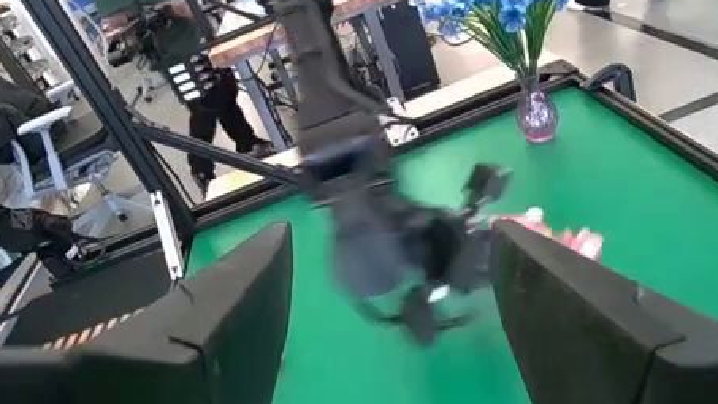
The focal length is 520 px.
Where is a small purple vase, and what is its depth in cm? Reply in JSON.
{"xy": [536, 114], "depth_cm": 76.2}
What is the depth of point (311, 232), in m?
0.806
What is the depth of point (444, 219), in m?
0.472
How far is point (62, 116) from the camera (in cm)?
255.4
